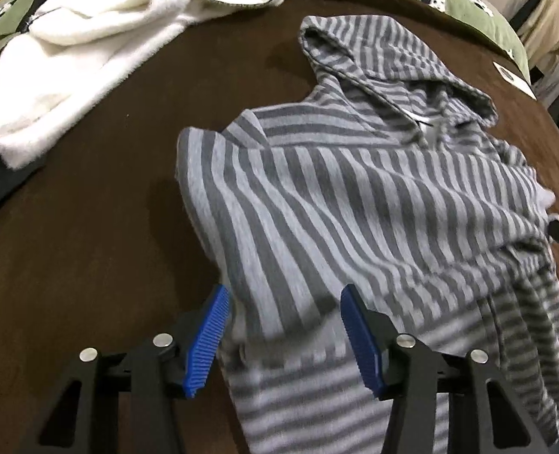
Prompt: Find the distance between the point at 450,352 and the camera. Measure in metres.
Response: 0.161

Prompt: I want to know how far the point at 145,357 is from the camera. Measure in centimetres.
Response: 6.6

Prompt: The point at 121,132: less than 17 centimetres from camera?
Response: No

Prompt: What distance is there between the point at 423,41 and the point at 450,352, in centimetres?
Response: 56.1

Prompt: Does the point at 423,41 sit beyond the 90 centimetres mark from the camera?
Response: No

